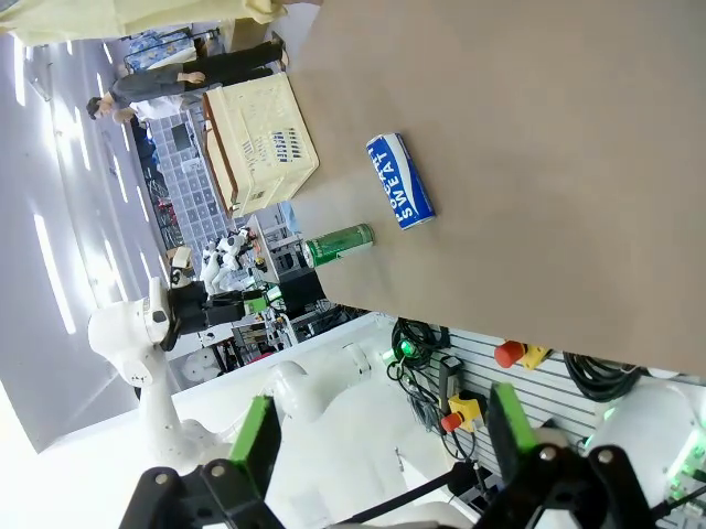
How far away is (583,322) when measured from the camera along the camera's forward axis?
35.6cm

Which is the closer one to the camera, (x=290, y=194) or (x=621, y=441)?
(x=621, y=441)

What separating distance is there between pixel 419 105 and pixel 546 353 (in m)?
0.40

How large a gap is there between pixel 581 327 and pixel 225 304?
55.8 centimetres

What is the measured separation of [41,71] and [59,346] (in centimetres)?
245.2

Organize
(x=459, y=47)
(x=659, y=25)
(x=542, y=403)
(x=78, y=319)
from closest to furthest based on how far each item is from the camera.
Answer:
(x=659, y=25) → (x=459, y=47) → (x=542, y=403) → (x=78, y=319)

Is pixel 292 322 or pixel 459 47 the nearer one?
pixel 459 47

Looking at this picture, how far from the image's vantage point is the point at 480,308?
514 mm

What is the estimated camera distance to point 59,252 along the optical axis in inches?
92.75

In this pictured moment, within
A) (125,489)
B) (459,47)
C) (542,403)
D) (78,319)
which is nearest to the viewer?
(459,47)

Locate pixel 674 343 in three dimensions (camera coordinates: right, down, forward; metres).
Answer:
(0.267, 0.059, 0.259)

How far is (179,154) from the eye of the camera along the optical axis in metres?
4.27

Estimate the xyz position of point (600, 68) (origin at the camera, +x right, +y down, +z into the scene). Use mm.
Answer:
(185, -157, 238)

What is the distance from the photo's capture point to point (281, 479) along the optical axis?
1.70 metres

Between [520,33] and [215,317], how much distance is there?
0.62m

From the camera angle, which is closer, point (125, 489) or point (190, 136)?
point (125, 489)

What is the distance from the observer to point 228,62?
2.33 m

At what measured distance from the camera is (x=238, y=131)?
771mm

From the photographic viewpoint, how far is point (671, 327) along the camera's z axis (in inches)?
10.25

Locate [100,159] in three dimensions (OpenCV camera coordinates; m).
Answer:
(-2.793, -1.240, 3.592)

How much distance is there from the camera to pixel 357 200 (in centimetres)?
74.0

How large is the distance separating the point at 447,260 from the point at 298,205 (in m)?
0.66

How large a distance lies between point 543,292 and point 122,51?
6.49 meters
